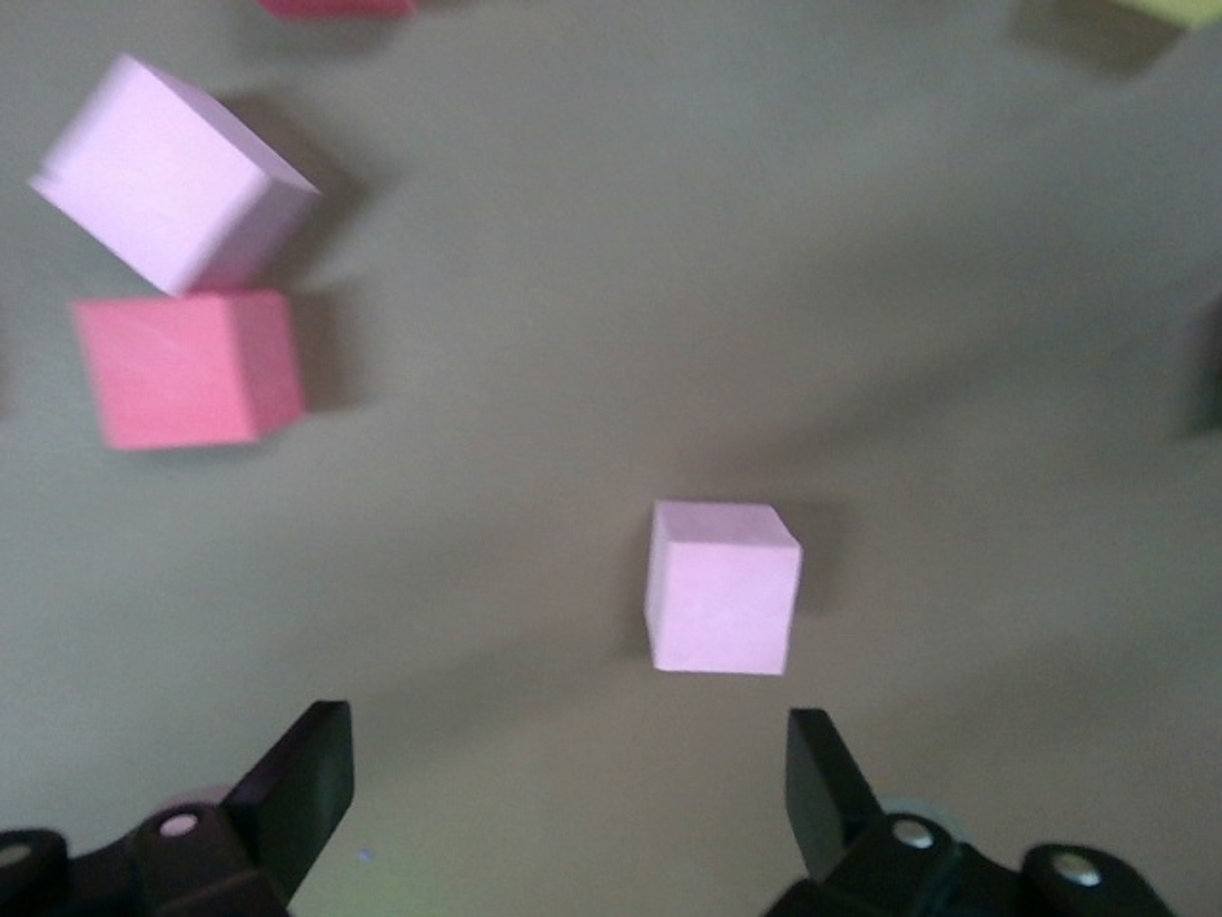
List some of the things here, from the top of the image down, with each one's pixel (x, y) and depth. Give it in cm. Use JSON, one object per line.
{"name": "pink cube", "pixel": [153, 167], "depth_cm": 27.6}
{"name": "pink cube", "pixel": [197, 369], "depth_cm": 29.5}
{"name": "pink cube", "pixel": [724, 577], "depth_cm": 32.6}

